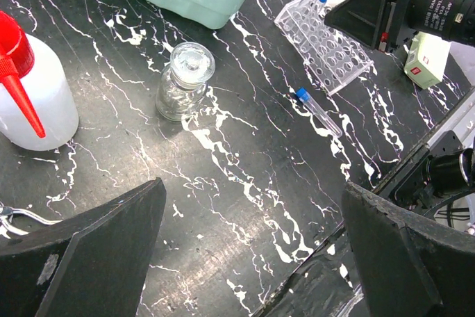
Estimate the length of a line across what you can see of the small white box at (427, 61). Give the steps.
True size ≈ 6.4 cm
Edges: (408, 55), (445, 67)
Size in the image = √((445 - 408)² + (67 - 55)²) = 39 px
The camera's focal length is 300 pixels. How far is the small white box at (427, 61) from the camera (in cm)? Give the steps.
Depth = focal length × true size / size in the image = 300 × 6.4 / 39 = 49.2 cm
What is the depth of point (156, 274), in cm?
28.1
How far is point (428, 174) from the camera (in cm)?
44.7
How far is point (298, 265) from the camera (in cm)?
34.2
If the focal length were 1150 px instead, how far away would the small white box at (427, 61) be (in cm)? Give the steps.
Depth = focal length × true size / size in the image = 1150 × 6.4 / 39 = 188.7 cm
